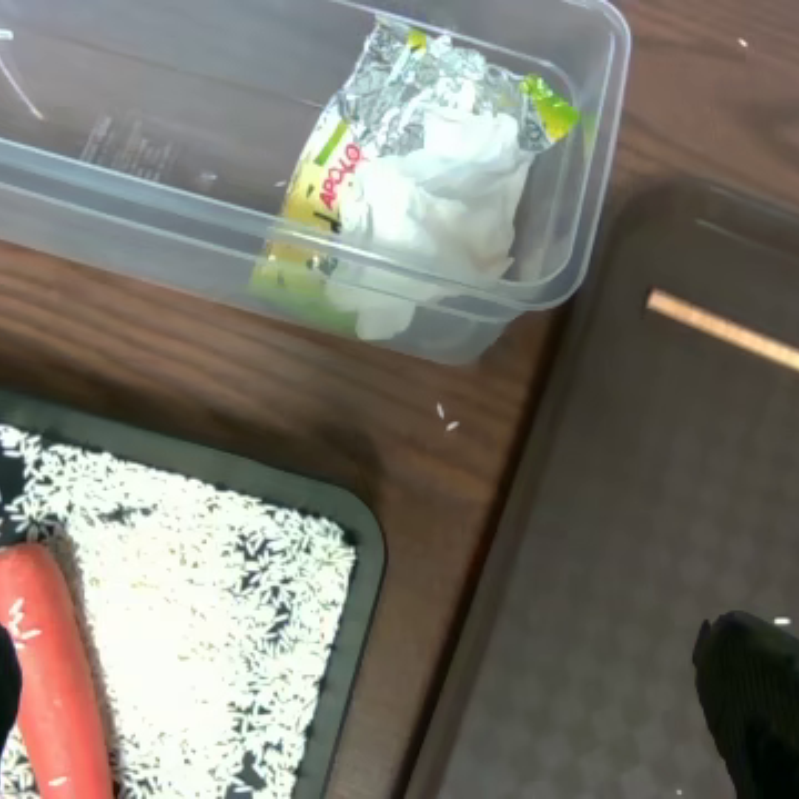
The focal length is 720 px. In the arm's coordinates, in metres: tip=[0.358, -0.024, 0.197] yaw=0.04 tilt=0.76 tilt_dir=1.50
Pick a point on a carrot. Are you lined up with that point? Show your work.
Carrot: pixel (27, 602)
Where the gripper would land, going straight down: (303, 634)
Offset right in the image ~ -0.100 m
Offset up in the image ~ 0.010 m
Image right, in the arm's axes = (cos(yaw), sin(yaw)) = (cos(0.04), sin(0.04)) = (0.999, 0.040)
Image up, in the arm's axes = (-sin(yaw), cos(yaw)) = (-0.040, 0.999)
Move = offset right * image right + offset up * image up = -0.100 * (0.999, 0.040) + 0.010 * (-0.040, 0.999) = (-0.100, 0.006) m
Goal = tip + move = (0.358, -0.024) + (-0.100, 0.006) = (0.258, -0.018) m
Length of the move = sqrt((-0.100)**2 + 0.006**2) = 0.100 m
Lined up (within 0.02 m)? 0.100 >= 0.02, so no
